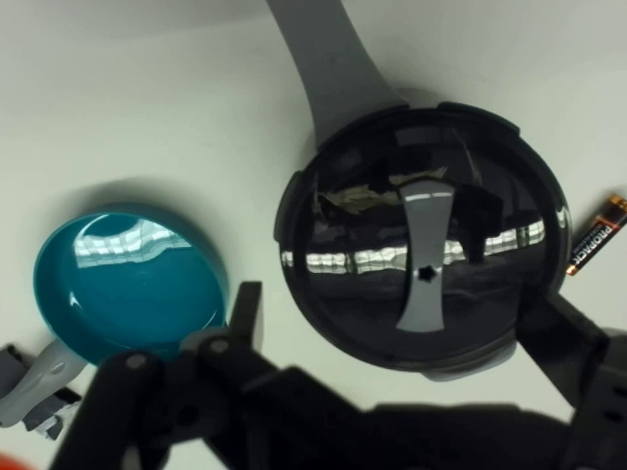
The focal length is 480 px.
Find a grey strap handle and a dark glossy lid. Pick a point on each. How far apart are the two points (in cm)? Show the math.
Grey strap handle: pixel (349, 92), depth ~ 17.7 cm
Dark glossy lid: pixel (422, 220), depth ~ 17.6 cm
Offset in the image plane ~ 5.4 cm
Depth offset = 17.7 - 17.6 = 0.1 cm
Distance = sqrt(offset in the image plane**2 + depth offset**2) = sqrt(5.4**2 + 0.1**2) = 5.4 cm
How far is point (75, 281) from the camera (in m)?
0.300
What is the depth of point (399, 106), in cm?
17.8
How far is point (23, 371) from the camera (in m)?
0.335
